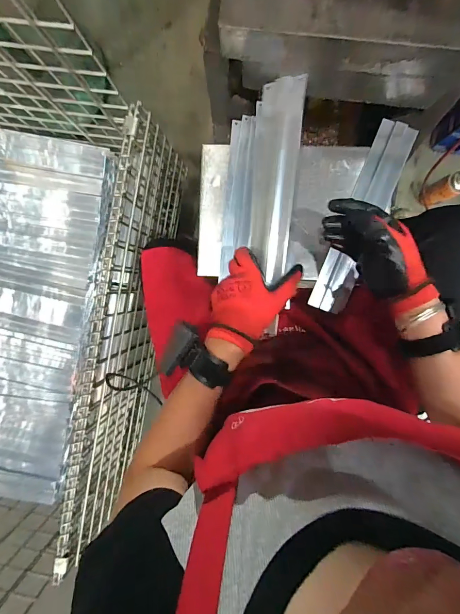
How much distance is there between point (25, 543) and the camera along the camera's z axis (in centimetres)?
74.9

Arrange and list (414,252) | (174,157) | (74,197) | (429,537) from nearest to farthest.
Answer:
(429,537) < (414,252) < (174,157) < (74,197)

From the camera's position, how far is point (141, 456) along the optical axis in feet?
1.263

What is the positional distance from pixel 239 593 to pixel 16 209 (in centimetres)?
109.0

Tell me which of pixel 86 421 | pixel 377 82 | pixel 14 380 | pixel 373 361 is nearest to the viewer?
pixel 373 361

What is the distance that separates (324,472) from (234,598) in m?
0.106

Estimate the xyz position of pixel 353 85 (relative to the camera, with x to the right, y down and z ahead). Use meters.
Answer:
(0.201, -0.360, 0.543)

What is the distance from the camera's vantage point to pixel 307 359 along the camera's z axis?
0.520m

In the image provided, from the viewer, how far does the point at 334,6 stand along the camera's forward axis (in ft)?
1.352

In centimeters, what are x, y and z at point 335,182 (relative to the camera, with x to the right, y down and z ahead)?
(17.9, -21.0, 56.3)

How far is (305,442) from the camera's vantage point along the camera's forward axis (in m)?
0.247

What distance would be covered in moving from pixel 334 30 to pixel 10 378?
112.2cm

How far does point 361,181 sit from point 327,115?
58.1 centimetres

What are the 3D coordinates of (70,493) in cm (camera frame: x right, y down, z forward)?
(-32.2, 37.7, 67.5)

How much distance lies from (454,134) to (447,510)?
3.544 feet

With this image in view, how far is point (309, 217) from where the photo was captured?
0.573 meters

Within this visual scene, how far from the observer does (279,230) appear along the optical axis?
454 millimetres

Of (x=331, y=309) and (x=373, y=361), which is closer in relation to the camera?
(x=373, y=361)

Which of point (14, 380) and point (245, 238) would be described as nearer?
point (245, 238)

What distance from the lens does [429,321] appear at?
0.402 meters

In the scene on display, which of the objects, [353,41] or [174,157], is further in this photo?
[174,157]

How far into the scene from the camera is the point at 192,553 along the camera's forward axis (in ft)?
0.693

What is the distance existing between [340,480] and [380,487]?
28 millimetres
